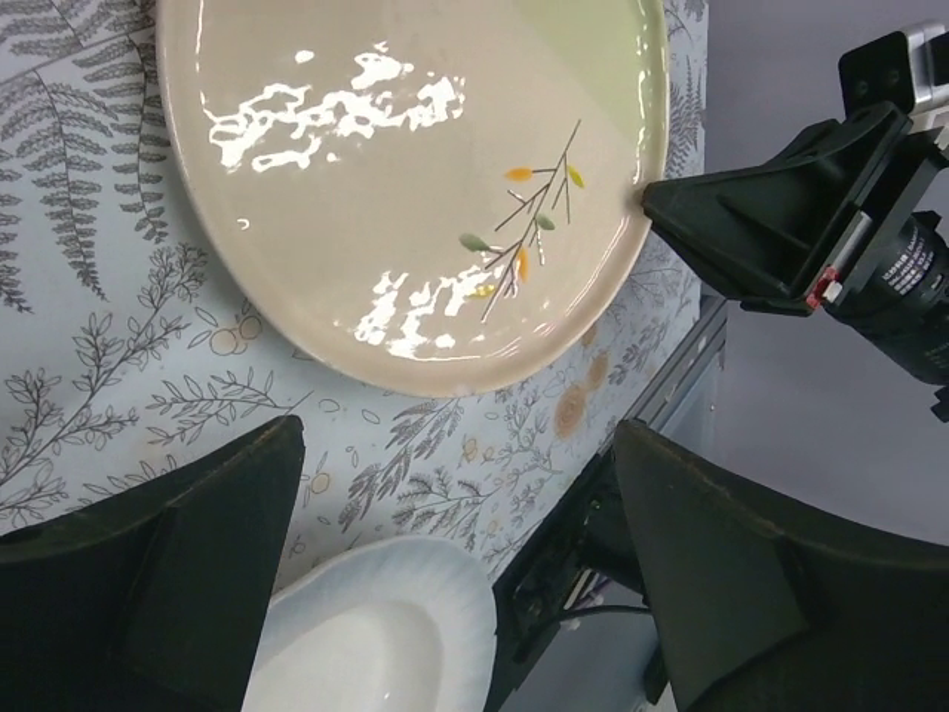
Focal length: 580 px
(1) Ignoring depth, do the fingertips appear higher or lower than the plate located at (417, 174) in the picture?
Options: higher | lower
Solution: lower
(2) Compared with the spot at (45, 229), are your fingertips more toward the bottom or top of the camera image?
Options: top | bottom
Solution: bottom
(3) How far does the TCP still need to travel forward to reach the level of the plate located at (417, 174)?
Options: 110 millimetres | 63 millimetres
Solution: 110 millimetres
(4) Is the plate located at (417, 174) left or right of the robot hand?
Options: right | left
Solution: left
